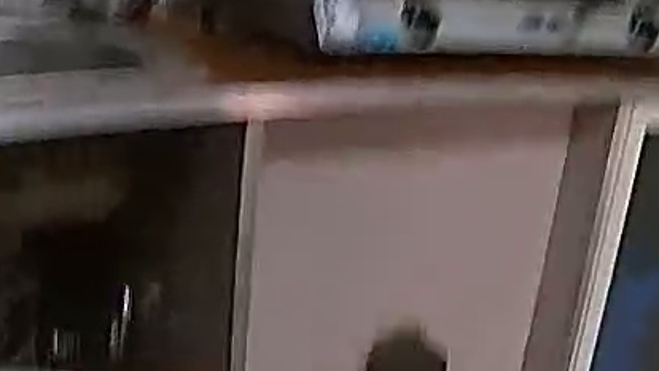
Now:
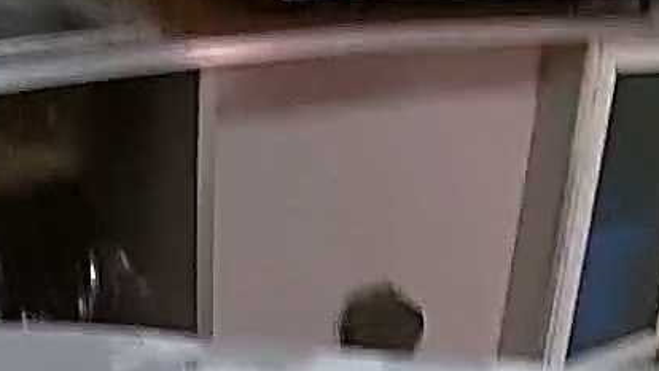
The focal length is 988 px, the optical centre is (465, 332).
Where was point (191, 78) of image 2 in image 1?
[237, 129]
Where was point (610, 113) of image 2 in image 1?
[637, 170]
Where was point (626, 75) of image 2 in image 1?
[654, 134]
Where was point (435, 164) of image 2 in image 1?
[466, 215]
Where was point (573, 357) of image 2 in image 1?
out of view
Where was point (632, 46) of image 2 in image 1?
out of view
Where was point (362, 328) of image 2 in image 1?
out of view
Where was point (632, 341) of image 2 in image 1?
out of view
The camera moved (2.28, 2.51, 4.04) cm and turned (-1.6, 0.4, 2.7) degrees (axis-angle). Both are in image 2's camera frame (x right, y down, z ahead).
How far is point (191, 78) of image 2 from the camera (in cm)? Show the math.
Same point in image 1: (237, 129)
Lens distortion: too large to triangulate
Depth ≈ 98.5 cm
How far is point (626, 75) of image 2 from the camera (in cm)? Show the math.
Same point in image 1: (654, 134)
Lens distortion: too large to triangulate
Depth ≈ 141.1 cm
